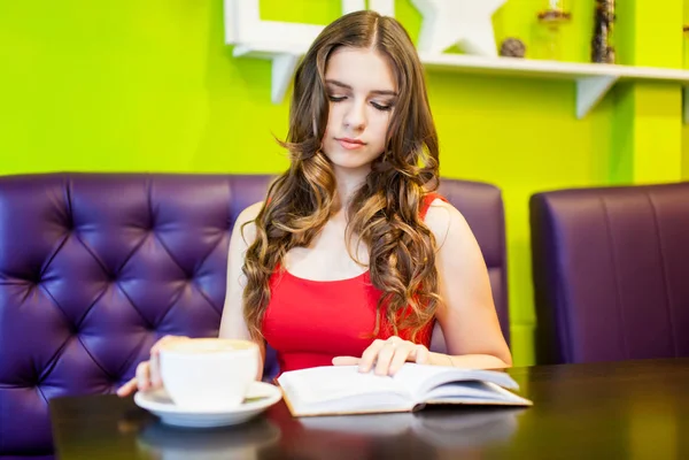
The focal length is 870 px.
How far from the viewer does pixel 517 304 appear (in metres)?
2.76

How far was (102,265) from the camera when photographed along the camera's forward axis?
6.64 ft

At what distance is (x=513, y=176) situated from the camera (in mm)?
2812

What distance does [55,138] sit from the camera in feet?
7.24

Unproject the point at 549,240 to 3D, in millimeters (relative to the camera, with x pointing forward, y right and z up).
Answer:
(2320, 546, -29)

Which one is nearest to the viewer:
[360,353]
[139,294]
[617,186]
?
[360,353]

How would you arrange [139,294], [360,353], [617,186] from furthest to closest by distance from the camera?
1. [617,186]
2. [139,294]
3. [360,353]

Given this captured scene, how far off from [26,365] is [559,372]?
122 cm

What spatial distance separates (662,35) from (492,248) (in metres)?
1.15

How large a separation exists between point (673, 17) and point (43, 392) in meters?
2.27

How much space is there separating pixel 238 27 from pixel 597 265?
114cm

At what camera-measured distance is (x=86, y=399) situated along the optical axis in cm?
116

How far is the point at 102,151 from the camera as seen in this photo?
2.26m

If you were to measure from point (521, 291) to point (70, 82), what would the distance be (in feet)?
4.89

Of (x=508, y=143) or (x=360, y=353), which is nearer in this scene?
(x=360, y=353)

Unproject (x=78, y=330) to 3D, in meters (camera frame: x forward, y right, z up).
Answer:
(2.02, -0.62, -0.23)

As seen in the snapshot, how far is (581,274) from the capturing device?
7.51ft

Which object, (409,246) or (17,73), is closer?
(409,246)

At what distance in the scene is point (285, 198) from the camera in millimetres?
1846

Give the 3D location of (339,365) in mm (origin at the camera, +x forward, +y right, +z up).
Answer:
(1262, -7, -195)

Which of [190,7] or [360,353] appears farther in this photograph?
[190,7]

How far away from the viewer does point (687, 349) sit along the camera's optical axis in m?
2.40

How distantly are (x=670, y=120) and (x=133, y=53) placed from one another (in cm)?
179
